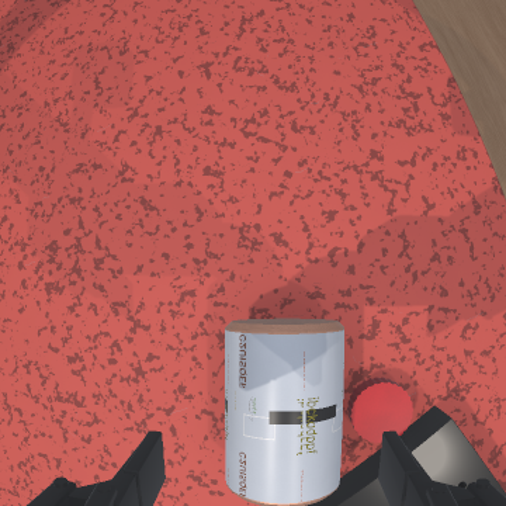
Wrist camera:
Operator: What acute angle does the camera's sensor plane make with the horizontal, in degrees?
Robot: approximately 8 degrees
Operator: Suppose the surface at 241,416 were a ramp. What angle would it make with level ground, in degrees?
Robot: approximately 42 degrees
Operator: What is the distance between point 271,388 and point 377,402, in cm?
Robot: approximately 9.0 centimeters
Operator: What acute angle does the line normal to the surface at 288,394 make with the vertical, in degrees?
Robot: approximately 5 degrees
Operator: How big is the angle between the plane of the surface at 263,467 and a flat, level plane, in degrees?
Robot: approximately 17 degrees
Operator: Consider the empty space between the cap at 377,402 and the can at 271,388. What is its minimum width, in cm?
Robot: approximately 1.1 centimeters
